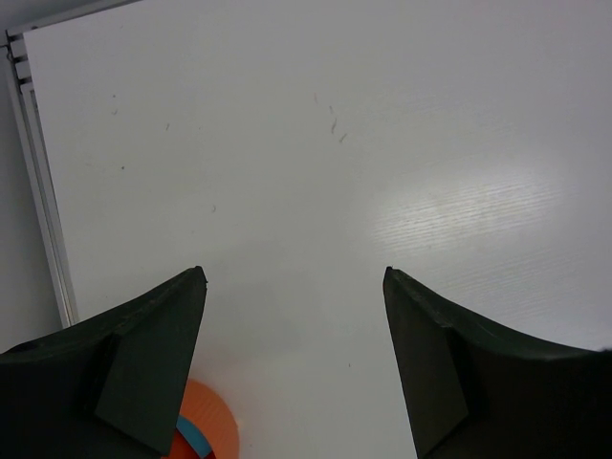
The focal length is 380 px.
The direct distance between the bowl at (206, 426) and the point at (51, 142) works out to 38.0 centimetres.
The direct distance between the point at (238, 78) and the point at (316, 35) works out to 10.6 centimetres.
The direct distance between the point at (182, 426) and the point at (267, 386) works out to 10.4 centimetres.
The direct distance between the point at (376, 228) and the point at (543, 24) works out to 30.5 centimetres.
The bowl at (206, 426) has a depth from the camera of 34.8 centimetres.
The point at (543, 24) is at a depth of 42.8 centimetres.
